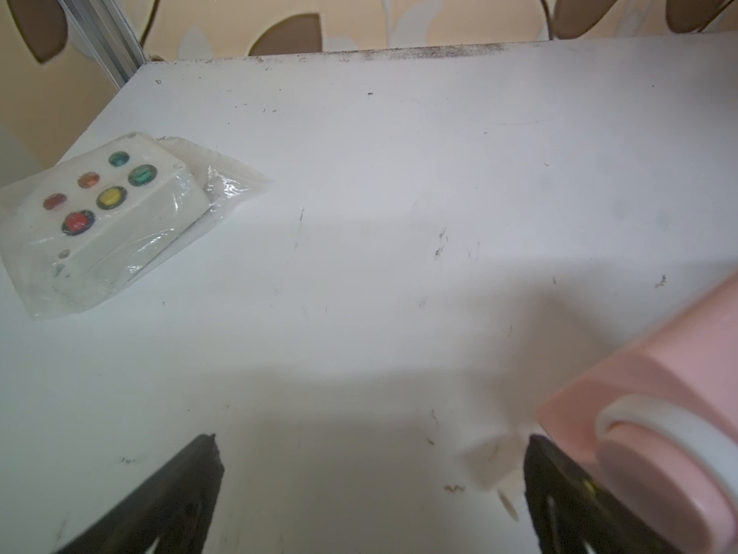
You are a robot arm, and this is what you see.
- the point at (606, 182) vs the point at (282, 357) farther: point at (606, 182)
- the point at (294, 453) z-depth (millimetres): 135
- camera-to-point at (110, 205) distance (millimetres): 177
- the point at (484, 62) observed depth (millimetres): 317
- range the point at (606, 182) to the point at (110, 205) (millimetres): 315
